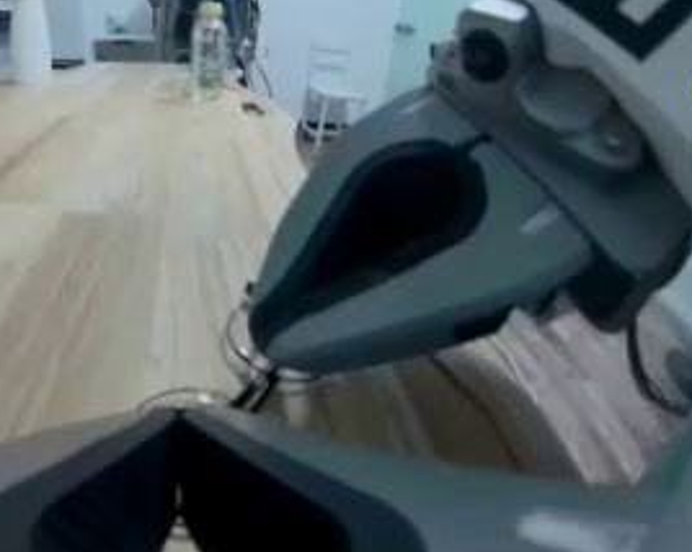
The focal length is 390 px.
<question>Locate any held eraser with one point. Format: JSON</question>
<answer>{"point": null}</answer>
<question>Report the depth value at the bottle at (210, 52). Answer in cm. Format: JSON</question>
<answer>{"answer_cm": 59.7}</answer>
